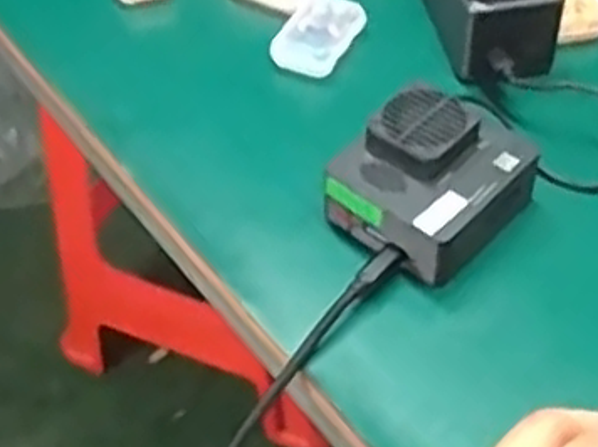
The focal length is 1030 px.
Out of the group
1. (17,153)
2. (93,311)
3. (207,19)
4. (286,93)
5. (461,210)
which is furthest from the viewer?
(17,153)

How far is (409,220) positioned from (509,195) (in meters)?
0.05

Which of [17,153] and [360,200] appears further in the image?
[17,153]

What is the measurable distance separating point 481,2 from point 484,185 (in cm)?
11.4

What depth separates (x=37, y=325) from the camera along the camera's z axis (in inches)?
53.17

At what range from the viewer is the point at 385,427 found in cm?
40.8

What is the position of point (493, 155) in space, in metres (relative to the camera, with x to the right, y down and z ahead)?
(0.090, -0.031, 0.479)

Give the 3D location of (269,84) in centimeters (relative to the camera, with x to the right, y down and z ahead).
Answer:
(-1.6, -7.5, 56.5)

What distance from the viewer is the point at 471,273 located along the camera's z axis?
0.48 m

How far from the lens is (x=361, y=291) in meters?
0.46

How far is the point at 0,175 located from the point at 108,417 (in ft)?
1.47

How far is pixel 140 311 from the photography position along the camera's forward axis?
1.21 metres

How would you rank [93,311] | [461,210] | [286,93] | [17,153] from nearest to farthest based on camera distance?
1. [461,210]
2. [286,93]
3. [93,311]
4. [17,153]

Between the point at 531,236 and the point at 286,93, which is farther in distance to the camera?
the point at 286,93

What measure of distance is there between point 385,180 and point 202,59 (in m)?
0.17

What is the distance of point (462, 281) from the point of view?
47.2 centimetres

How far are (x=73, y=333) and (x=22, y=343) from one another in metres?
0.13

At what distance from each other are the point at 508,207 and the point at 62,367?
3.137 feet

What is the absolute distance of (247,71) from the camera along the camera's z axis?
57.6cm

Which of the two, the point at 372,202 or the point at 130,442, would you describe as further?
the point at 130,442

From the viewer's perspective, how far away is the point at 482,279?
0.47m

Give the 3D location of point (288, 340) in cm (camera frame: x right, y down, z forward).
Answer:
(-0.5, 5.1, 44.7)

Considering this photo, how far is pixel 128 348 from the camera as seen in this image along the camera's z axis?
1340 mm
